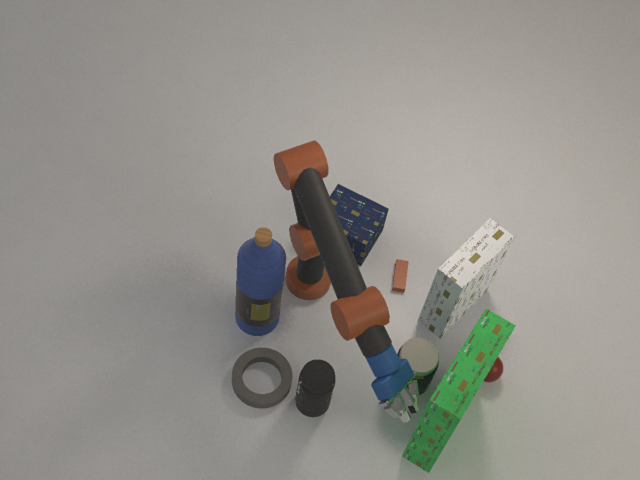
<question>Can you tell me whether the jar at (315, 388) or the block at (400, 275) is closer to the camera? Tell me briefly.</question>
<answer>The jar, it seems.</answer>
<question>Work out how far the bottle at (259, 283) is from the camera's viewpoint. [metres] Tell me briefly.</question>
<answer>It's 1.72 m away.</answer>
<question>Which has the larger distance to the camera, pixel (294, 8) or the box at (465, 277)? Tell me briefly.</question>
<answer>It's pixel (294, 8).</answer>
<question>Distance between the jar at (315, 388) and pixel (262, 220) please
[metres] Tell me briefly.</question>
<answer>approx 0.46 m</answer>
